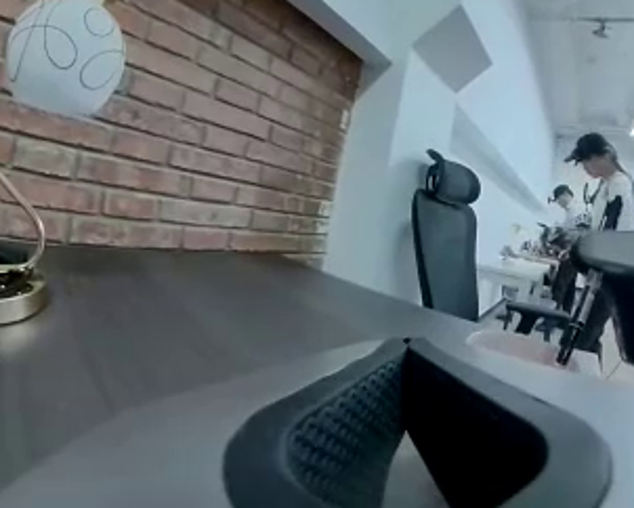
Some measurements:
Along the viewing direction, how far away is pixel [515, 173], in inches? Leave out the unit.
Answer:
98.4
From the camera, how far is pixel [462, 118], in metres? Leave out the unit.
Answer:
1.431
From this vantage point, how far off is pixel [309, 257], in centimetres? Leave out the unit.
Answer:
105.8
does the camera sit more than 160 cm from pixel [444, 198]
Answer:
No.
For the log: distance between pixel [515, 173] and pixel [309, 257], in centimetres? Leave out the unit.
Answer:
246.2
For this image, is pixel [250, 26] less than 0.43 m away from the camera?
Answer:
No.
